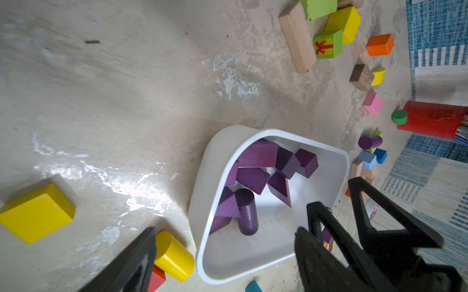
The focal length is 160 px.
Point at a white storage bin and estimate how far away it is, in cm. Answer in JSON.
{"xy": [233, 254], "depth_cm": 20.2}
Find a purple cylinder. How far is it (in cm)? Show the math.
Location: (247, 222)
Edge pixels: (243, 189), (249, 235)
Size in pixels = sqrt((249 - 243)^2 + (235 - 189)^2) = 46 px
Actual size ≈ 6.4 cm
Distance from the camera = focal length * actual size / size in pixels = 160 * 6.4 / 46 = 22.3 cm
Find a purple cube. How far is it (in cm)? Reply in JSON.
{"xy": [307, 158], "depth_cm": 26.2}
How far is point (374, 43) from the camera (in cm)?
29.2
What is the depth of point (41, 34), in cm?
10.6
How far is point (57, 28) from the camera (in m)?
0.109
